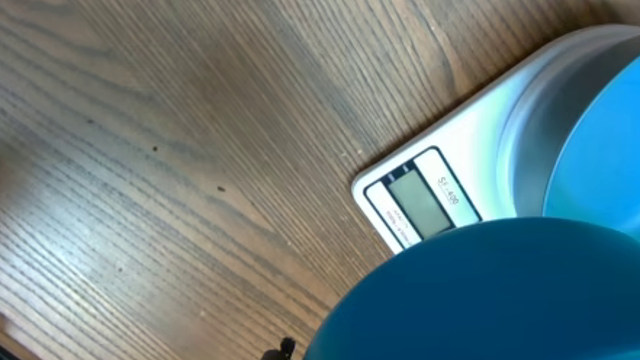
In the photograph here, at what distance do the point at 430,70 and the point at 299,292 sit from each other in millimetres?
178

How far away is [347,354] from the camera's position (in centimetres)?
7.3

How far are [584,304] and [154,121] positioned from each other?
0.883ft

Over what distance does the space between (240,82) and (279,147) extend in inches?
1.86

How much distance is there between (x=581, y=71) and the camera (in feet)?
0.810

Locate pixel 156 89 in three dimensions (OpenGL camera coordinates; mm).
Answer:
(-98, 54, -283)

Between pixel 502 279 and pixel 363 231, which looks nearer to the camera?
pixel 502 279

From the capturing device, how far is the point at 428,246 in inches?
3.49

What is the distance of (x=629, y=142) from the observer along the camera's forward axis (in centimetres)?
29.9

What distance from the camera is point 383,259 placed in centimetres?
34.3

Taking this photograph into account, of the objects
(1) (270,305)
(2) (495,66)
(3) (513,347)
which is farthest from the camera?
(1) (270,305)

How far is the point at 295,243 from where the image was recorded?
0.329m

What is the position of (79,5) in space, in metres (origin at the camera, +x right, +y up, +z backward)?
(-0.133, 0.096, -0.263)

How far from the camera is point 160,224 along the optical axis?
310 millimetres

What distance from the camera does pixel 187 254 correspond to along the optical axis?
32.0cm

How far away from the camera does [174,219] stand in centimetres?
31.1

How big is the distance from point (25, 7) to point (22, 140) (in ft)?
0.247

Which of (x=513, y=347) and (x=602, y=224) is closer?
(x=513, y=347)

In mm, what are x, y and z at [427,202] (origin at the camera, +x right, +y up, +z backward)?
(71, -15, -313)

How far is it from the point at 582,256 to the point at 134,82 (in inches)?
10.41

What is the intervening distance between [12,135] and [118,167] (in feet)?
0.205

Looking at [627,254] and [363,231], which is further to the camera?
[363,231]

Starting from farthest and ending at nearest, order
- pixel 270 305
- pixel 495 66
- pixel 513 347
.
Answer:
1. pixel 270 305
2. pixel 495 66
3. pixel 513 347
